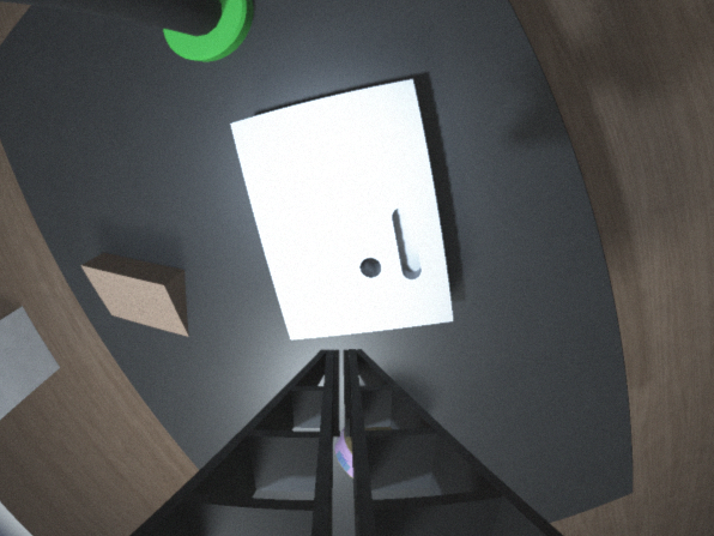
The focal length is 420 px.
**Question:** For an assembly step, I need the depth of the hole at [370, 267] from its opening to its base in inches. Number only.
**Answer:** 1.4

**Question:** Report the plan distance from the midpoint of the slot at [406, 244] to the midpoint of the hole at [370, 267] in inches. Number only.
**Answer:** 1.5

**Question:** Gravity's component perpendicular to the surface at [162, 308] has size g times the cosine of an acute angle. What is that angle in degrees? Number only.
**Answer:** 26

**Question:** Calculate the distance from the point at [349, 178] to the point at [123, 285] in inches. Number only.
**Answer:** 11.2

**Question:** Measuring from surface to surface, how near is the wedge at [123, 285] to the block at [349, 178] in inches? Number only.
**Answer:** 4.8

